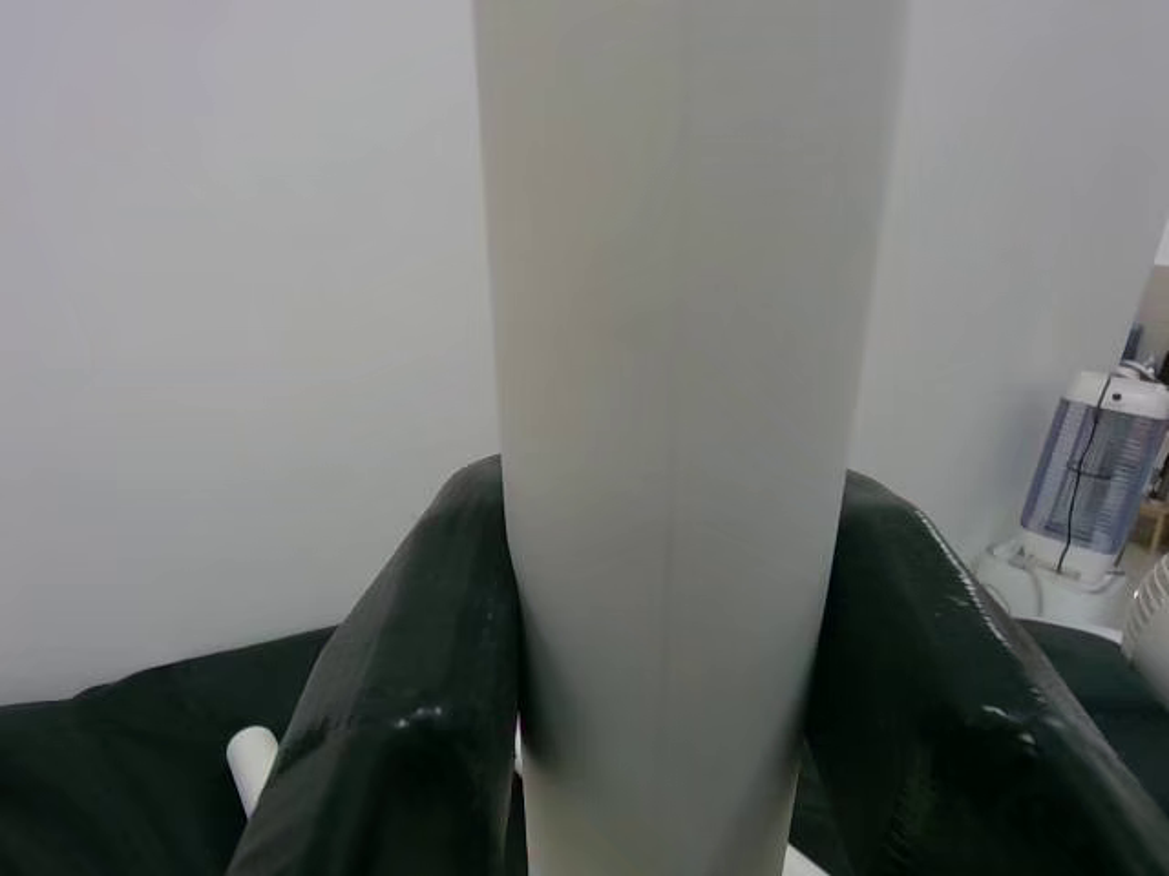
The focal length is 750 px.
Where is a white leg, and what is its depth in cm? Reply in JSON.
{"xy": [684, 150], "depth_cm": 5.4}
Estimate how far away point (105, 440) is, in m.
0.436
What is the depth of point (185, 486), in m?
0.477
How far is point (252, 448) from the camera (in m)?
0.504
